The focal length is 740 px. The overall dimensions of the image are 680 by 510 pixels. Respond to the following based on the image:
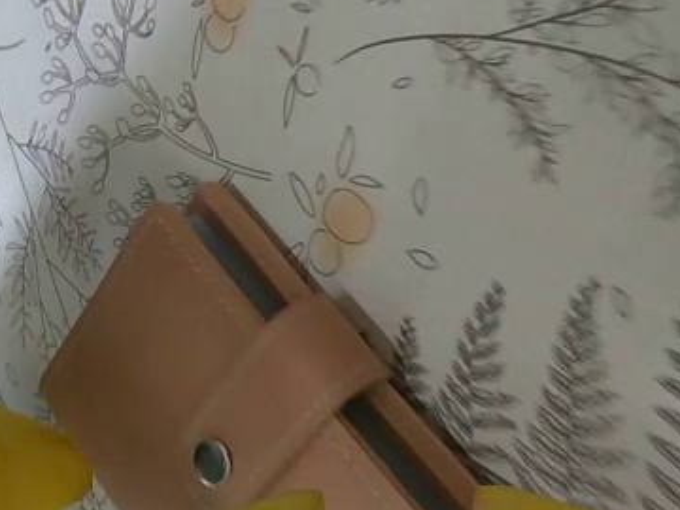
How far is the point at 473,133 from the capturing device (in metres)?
0.135

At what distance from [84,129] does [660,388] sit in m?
0.159

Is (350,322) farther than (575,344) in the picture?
Yes

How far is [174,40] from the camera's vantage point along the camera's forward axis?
7.05 inches

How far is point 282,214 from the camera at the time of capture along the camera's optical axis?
6.49 inches

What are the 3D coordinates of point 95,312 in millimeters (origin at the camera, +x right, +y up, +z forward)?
(-57, -13, 177)

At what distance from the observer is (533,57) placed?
12.6 cm

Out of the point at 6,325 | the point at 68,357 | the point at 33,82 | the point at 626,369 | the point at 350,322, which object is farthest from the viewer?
the point at 6,325

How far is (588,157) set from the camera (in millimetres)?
122

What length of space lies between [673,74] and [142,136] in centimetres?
12.8

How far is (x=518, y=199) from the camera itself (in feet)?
0.430

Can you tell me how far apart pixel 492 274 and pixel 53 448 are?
129 millimetres

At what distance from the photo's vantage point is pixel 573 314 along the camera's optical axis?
0.127 meters

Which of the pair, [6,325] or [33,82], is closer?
[33,82]

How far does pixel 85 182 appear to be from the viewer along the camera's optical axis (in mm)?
206

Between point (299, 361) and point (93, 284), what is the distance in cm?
9.1

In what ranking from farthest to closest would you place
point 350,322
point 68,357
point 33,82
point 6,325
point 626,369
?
point 6,325, point 33,82, point 68,357, point 350,322, point 626,369

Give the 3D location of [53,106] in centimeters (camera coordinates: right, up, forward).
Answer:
(-8.0, 4.2, 21.1)

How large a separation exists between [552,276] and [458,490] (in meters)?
0.045

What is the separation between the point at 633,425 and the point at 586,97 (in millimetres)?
56

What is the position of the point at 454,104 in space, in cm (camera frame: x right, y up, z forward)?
(2.1, 2.8, 13.7)

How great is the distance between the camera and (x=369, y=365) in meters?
0.144

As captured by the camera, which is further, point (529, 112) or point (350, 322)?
point (350, 322)
